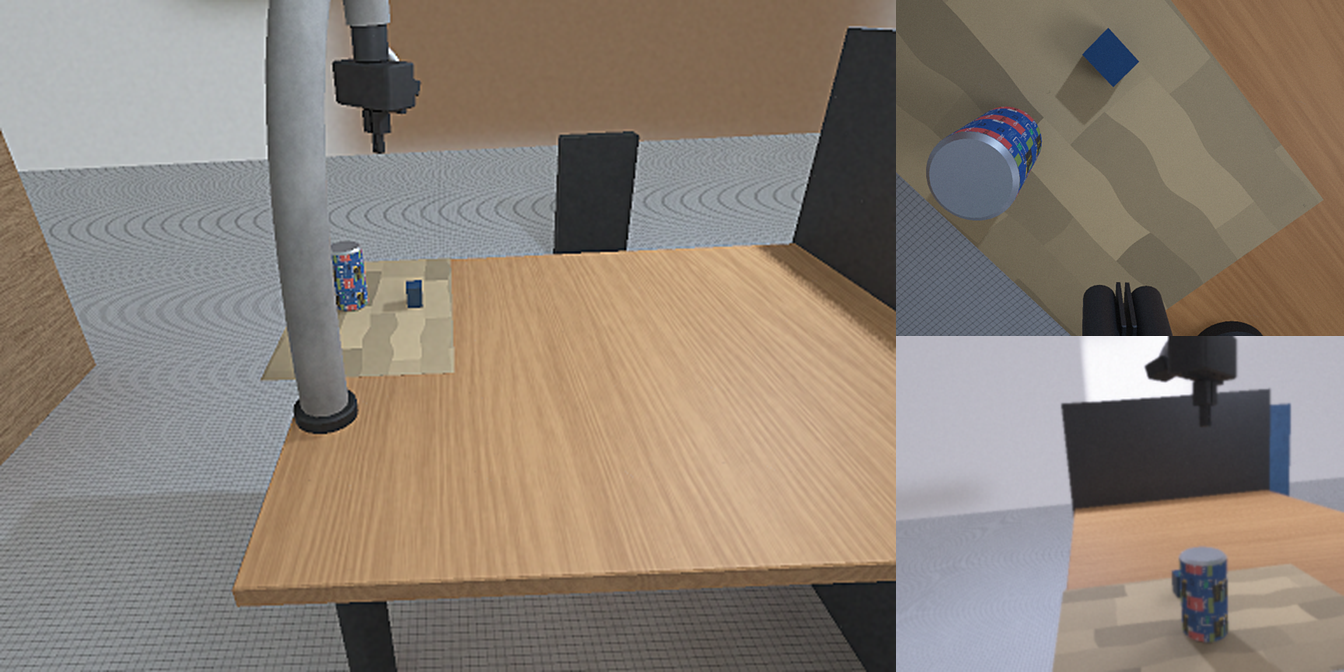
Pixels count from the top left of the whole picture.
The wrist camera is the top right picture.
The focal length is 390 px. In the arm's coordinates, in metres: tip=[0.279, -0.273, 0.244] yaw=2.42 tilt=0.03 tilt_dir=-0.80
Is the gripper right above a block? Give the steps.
Block: at (1110, 57)
Where the gripper would land: (1104, 111)
Gap right in the picture: about 0.003 m
Gap up in the picture: about 0.051 m
Picture right, in the arm's axes = (cos(yaw), sin(yaw)) = (cos(2.42), sin(2.42)) = (-0.751, 0.661)
Picture up, in the arm's axes = (-sin(yaw), cos(yaw)) = (-0.661, -0.751)
Move = gap right * picture right + gap up * picture up = 0.003 * (-0.751, 0.661) + 0.051 * (-0.661, -0.751) = (-0.036, -0.036) m
New position = tip + move = (0.279, -0.273) + (-0.036, -0.036) = (0.243, -0.309) m
Distance to move = sqrt((-0.036)^2 + (-0.036)^2) = 0.051 m
Lined up (within 0.02 m)? 0.051 >= 0.02, so no
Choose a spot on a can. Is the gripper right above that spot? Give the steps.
Can: at (984, 164)
Where the gripper would land: (1104, 111)
Gap right in the picture: about -0.083 m
Gap up in the picture: about -0.020 m
Picture right, in the arm's axes = (cos(yaw), sin(yaw)) = (cos(2.42), sin(2.42)) = (-0.751, 0.661)
Picture up, in the arm's axes = (-sin(yaw), cos(yaw)) = (-0.661, -0.751)
Move = gap right * picture right + gap up * picture up = -0.083 * (-0.751, 0.661) + (-0.020) * (-0.661, -0.751) = (0.076, -0.040) m
New position = tip + move = (0.279, -0.273) + (0.076, -0.040) = (0.355, -0.313) m
Distance to move = sqrt(0.076^2 + (-0.040)^2) = 0.086 m
Lined up (within 0.02 m)? 0.086 >= 0.02, so no
